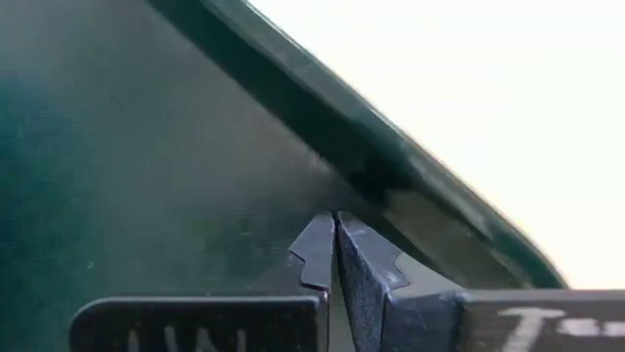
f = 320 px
The distance from the camera to pixel (177,219) is 12 centimetres.
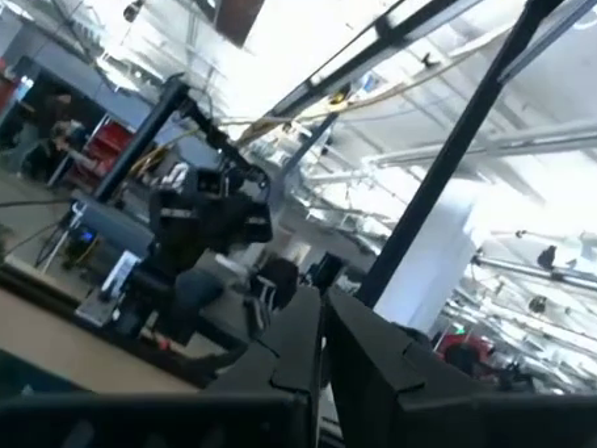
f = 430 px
The distance from the camera to pixel (549,174) is 387 centimetres.
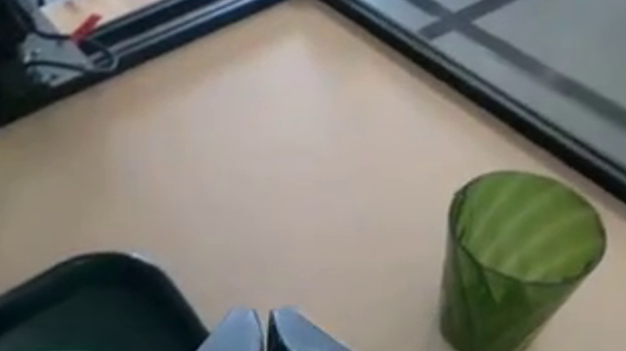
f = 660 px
The distance from the camera to pixel (106,277) is 49 centimetres.
